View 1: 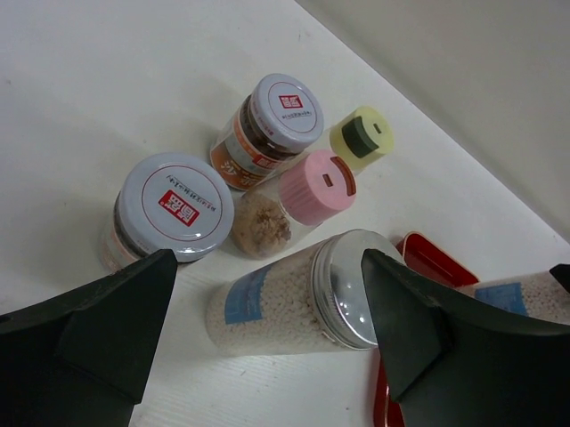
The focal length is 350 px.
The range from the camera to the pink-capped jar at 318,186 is 9.1 inches.
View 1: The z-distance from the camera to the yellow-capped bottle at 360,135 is 11.0 inches.
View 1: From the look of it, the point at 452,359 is 2.8 inches from the camera.
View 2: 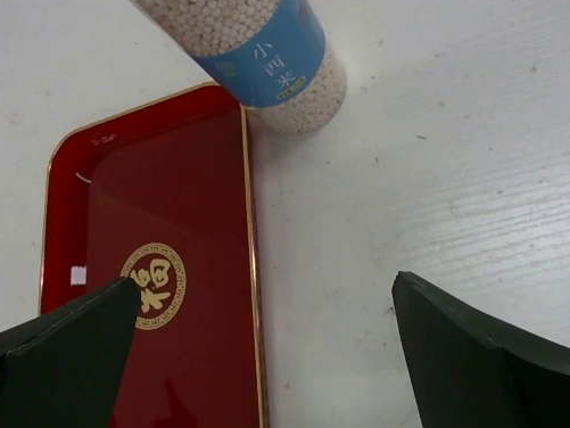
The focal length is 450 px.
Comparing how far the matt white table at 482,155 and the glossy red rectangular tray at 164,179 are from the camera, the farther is the glossy red rectangular tray.
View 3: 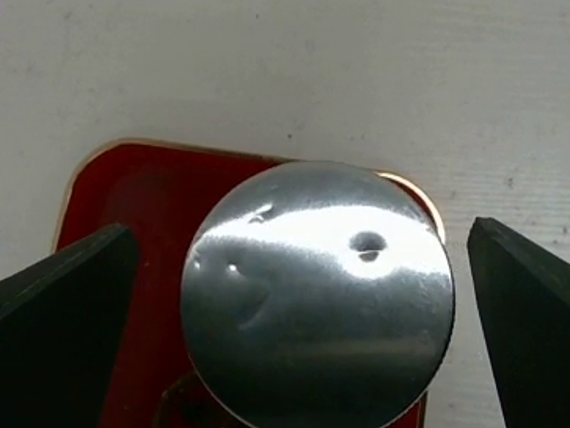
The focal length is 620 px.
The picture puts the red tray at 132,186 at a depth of 11.5 inches.
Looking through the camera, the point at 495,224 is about 5.4 inches away.
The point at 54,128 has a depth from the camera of 12.1 inches.
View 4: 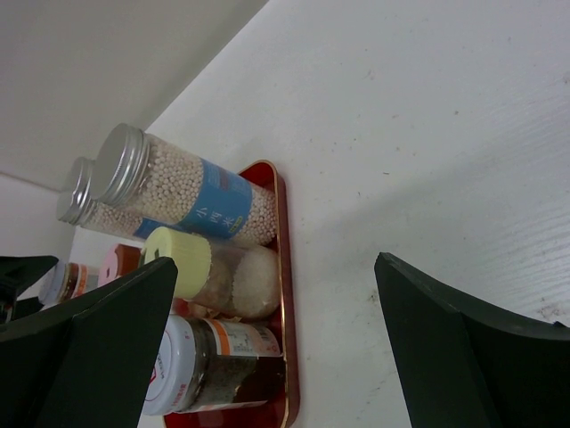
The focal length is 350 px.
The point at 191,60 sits 23.0 inches from the camera.
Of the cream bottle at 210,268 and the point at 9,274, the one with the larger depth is the point at 9,274.
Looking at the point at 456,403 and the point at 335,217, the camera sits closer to the point at 456,403.
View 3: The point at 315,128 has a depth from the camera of 11.4 inches.
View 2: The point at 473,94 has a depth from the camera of 9.2 inches.
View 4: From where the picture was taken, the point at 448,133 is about 9.3 inches away.
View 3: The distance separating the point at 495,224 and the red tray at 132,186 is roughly 7.7 inches.
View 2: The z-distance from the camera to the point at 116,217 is 12.4 inches.
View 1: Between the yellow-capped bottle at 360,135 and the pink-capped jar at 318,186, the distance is 3.0 inches.
